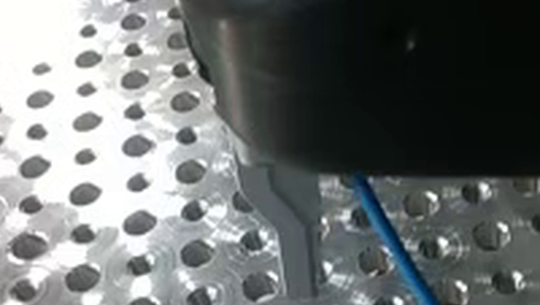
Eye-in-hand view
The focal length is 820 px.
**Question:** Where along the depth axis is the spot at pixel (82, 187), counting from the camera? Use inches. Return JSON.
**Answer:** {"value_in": 9.1}

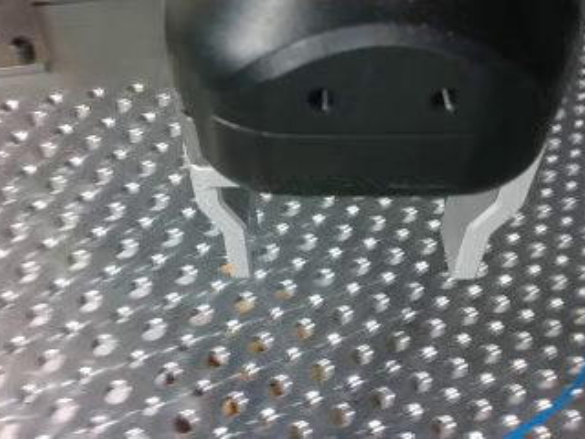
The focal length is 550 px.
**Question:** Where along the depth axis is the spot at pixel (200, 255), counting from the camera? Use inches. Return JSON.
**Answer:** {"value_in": 10.0}

